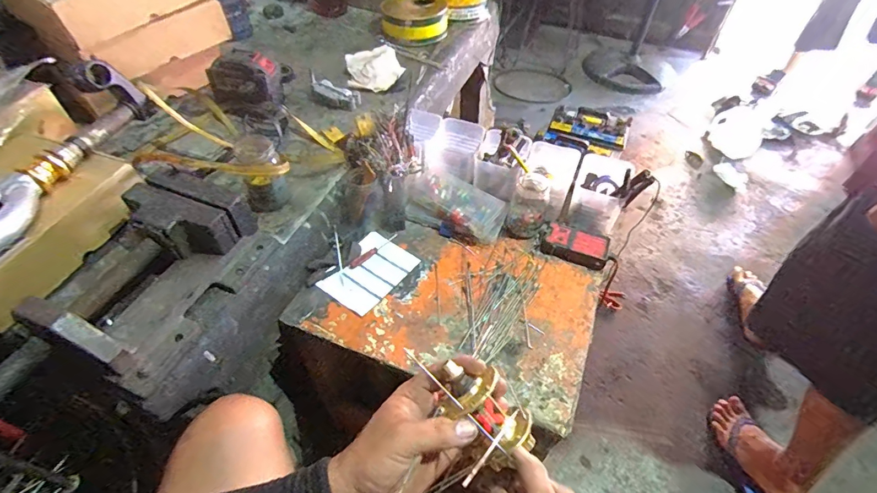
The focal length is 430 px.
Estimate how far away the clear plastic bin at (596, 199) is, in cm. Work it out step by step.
Edge pixels: (612, 157), (588, 231)
Physical size ≈ 13.9 cm
Size in the image = √((612 - 588)² + (231 - 157)²) = 78 px
Depth = focal length × physical size / size in the image = 430 × 13.9 / 78 = 76.6 cm
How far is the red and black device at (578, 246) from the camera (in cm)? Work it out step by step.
Edge pixels: (541, 234), (610, 257)
Physical size ≈ 12.4 cm
Size in the image = √((610 - 541)² + (257 - 234)²) = 73 px
Depth = focal length × physical size / size in the image = 430 × 12.4 / 73 = 73.0 cm
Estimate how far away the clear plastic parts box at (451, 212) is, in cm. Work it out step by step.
Edge pixels: (408, 186), (502, 226)
Physical size ≈ 18.2 cm
Size in the image = √((502 - 408)² + (226 - 186)²) = 102 px
Depth = focal length × physical size / size in the image = 430 × 18.2 / 102 = 76.7 cm
